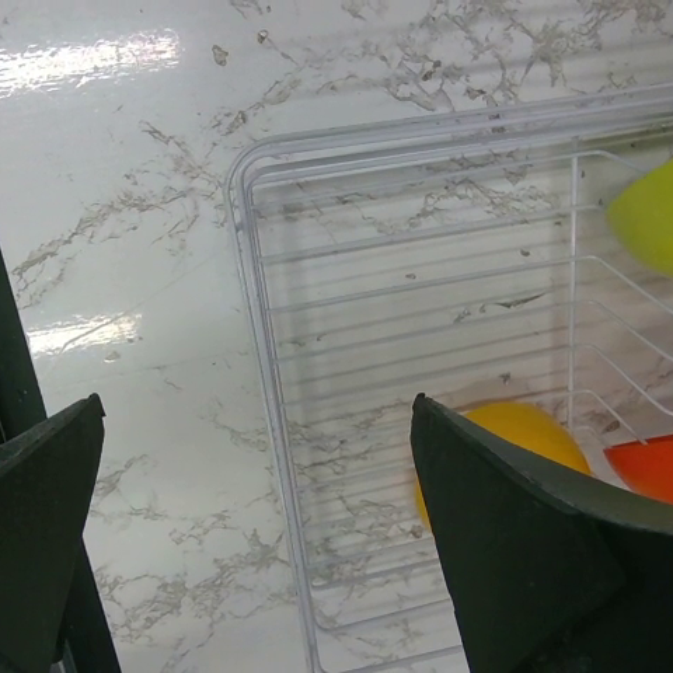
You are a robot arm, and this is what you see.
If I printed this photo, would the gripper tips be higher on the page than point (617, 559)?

Yes.

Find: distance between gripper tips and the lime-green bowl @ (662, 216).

The distance separating the lime-green bowl @ (662, 216) from the fingertips is 248 mm.

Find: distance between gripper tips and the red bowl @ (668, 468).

The distance separating the red bowl @ (668, 468) from the fingertips is 272 mm.

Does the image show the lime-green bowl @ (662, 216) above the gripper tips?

Yes.

